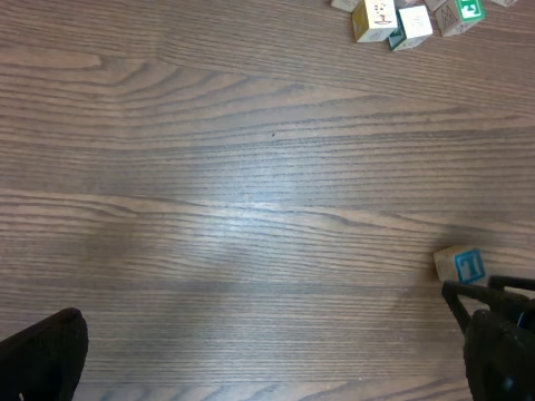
Question: Should the gripper be moved down or up in the picture so that it moves away from the whitish block seen at (376, 29)?
Answer: Down.

Question: Robot gripper question: is the cube seen at (414, 31) more than 700 mm from the fingertips in a straight line?
Answer: Nope.

Question: So in this frame, is the whitish block seen at (376, 29) off to the left or the right of the gripper?
Answer: Right.

